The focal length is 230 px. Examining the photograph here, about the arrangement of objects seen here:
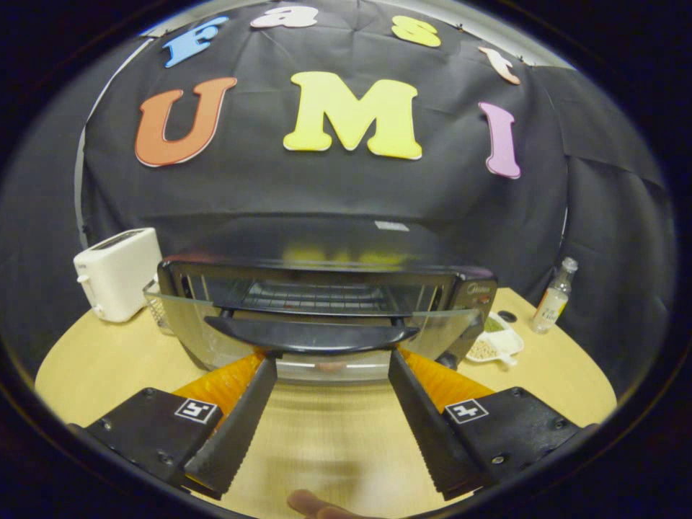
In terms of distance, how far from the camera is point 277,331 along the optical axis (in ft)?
0.390

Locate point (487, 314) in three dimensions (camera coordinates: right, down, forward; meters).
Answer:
(0.154, 0.067, 0.211)

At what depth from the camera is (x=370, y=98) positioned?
466mm

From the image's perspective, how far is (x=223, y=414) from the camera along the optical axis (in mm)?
63

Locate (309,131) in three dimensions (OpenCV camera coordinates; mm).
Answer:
(-84, -358, 478)

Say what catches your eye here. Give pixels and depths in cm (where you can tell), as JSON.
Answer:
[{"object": "round wooden table", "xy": [99, 360]}, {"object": "small dish", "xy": [497, 344], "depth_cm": 33.5}, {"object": "toaster oven", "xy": [329, 310]}, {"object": "clear bottle", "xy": [554, 295]}, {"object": "white toaster", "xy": [117, 274]}]

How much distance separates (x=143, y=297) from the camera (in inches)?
13.92

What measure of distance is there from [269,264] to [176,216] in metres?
0.499

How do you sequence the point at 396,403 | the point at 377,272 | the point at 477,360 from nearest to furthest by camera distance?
the point at 377,272, the point at 396,403, the point at 477,360

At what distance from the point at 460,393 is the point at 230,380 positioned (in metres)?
0.116

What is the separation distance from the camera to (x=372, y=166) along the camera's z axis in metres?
0.530

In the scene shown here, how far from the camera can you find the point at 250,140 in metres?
0.459

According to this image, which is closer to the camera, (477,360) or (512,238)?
(477,360)

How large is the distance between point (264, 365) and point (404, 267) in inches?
5.68

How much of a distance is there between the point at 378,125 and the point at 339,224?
1.228ft

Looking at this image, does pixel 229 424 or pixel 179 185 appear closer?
pixel 229 424

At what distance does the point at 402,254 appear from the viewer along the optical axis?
0.237m

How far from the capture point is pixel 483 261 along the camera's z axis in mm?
666
